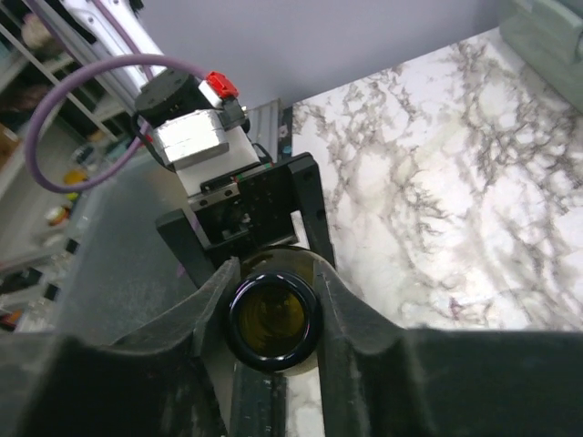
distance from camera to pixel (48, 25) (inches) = 23.2
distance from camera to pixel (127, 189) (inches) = 34.5
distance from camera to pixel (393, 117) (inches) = 24.9
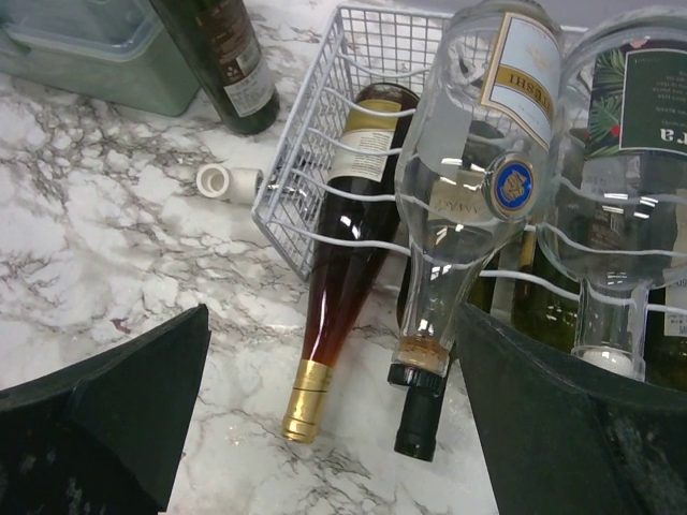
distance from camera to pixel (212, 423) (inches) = 15.0
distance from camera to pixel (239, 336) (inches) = 16.1
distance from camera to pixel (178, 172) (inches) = 19.2
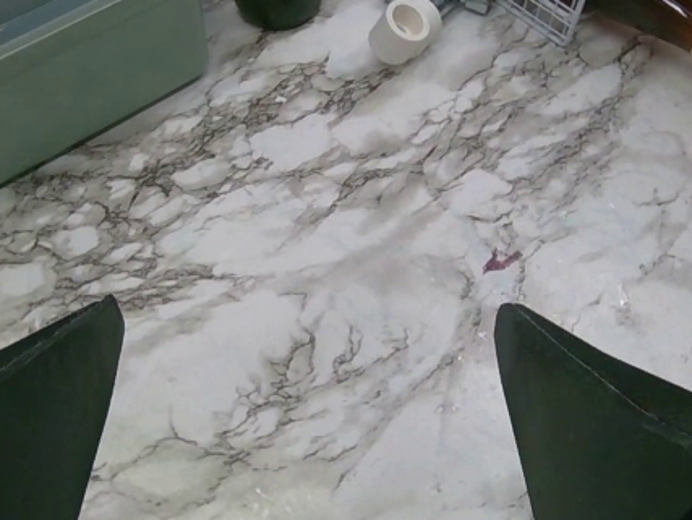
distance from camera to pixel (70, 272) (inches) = 16.0
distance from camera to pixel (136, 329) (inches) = 15.2
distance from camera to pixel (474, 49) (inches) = 19.0
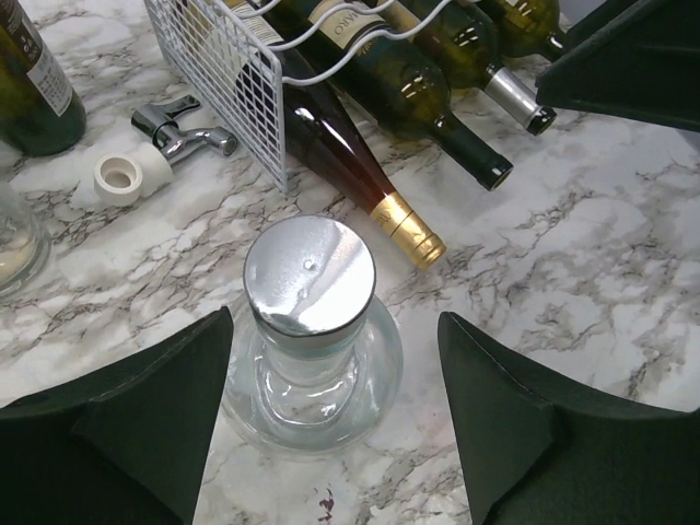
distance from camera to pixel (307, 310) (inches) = 4.0
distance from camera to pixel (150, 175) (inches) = 13.5
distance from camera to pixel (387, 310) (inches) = 14.0
